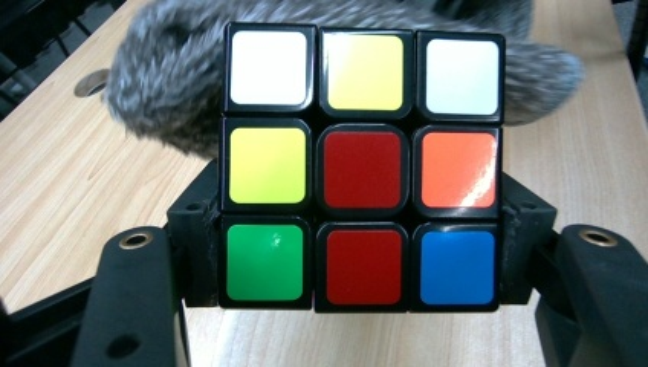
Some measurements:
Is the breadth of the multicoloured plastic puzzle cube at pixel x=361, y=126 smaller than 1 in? no
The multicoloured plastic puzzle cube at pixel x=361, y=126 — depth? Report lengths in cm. It's about 7.4 cm away.
